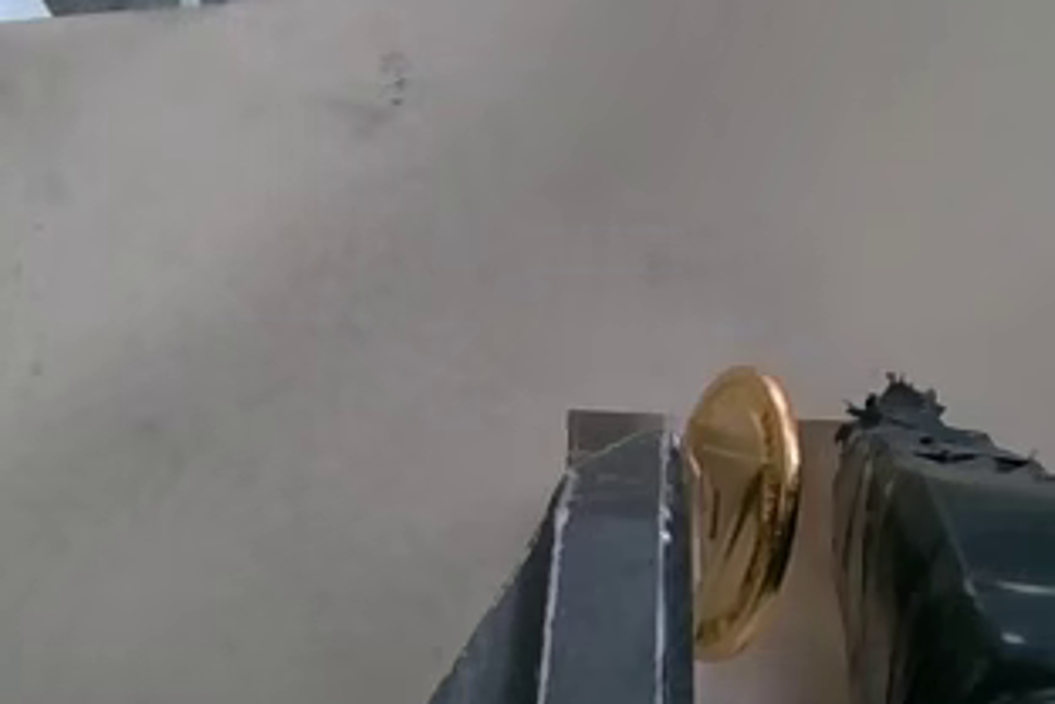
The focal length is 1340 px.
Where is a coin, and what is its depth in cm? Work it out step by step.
Location: (742, 502)
Edges: (739, 367), (753, 640)
Span in pixels = √((753 − 739)² + (640 − 367)²) = 273 px
Actual span ≈ 2.1 cm
Distance = focal length × actual span / span in pixels = 1340 × 2.1 / 273 = 10.3 cm
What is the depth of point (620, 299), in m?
0.15
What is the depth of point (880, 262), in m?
0.15
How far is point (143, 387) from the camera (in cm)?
14.5
